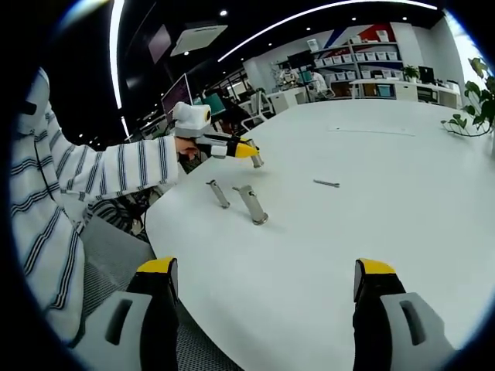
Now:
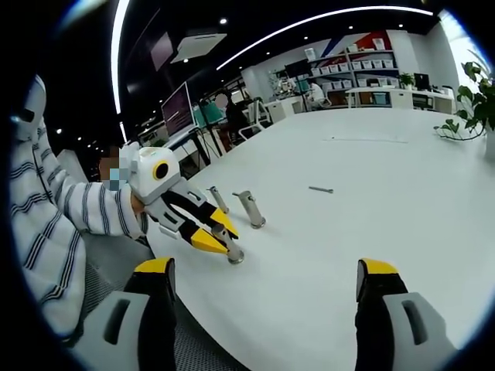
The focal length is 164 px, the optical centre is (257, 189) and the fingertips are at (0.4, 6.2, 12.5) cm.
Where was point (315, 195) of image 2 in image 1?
[320, 189]
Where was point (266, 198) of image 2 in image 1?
[269, 192]
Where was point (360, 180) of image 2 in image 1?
[366, 173]
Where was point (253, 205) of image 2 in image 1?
[254, 201]
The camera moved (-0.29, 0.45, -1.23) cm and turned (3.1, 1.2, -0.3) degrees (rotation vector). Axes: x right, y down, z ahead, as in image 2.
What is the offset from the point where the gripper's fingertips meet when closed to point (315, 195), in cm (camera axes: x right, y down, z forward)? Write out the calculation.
In image 1: (320, 189)
Lens distortion: small
Without the rotation = (320, 189) rotated by (-3.1, -1.2, 0.3) degrees = (316, 198)
Shift in y = 198 - 195 = 3 px, too small to triangulate
Estimated depth ≈ 28.9 cm
Right of the camera ≈ 10.7 cm
Down from the camera ≈ 1.1 cm
Offset = (right, down, depth) - fingertips = (10.7, 1.1, 28.9) - (0.4, 6.2, 12.5) = (10.3, -5.1, 16.4) cm
Between the fingers? no
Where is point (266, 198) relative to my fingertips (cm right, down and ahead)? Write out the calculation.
In image 1: (269, 192)
Lens distortion: small
Without the rotation = (269, 192) rotated by (-3.1, -1.2, 0.3) degrees = (266, 201)
Shift in y = 201 - 198 = 3 px, too small to triangulate
Estimated depth ≈ 33.7 cm
Right of the camera = (x - centre x) · depth / focal length = (266 - 257) · 33.7 / 164 = 1.8 cm
Down from the camera = (y - centre y) · depth / focal length = (198 - 189) · 33.7 / 164 = 1.8 cm
Offset = (right, down, depth) - fingertips = (1.8, 1.8, 33.7) - (0.4, 6.2, 12.5) = (1.4, -4.4, 21.2) cm
Between the fingers? no
